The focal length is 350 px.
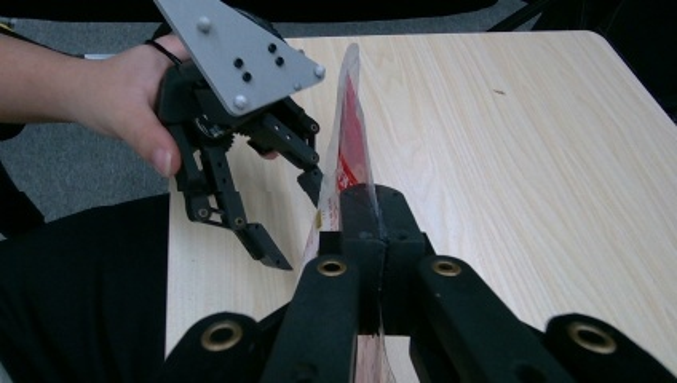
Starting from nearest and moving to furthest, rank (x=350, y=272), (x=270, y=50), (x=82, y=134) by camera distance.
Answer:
(x=350, y=272)
(x=270, y=50)
(x=82, y=134)

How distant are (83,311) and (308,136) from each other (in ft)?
0.869

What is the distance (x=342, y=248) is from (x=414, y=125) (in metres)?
0.324

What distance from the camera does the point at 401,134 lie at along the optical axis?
0.375 m

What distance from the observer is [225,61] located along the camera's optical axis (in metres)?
0.158

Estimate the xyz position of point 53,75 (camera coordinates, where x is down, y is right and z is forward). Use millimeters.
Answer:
(-72, -177, 214)

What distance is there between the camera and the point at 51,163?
3.189 ft

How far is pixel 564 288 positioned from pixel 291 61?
1.004ft

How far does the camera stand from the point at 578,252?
0.330m

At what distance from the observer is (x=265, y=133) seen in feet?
0.763

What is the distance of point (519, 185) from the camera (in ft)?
1.180

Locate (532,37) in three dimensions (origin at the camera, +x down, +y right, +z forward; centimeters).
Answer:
(-21.6, 27.4, 48.5)

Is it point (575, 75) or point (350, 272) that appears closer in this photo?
point (350, 272)

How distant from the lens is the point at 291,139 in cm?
24.0

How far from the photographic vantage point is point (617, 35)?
1.183 metres

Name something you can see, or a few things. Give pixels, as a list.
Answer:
- thin white packet (348, 120)

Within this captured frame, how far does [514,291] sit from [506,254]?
0.110 feet

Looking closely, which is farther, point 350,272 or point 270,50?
point 270,50
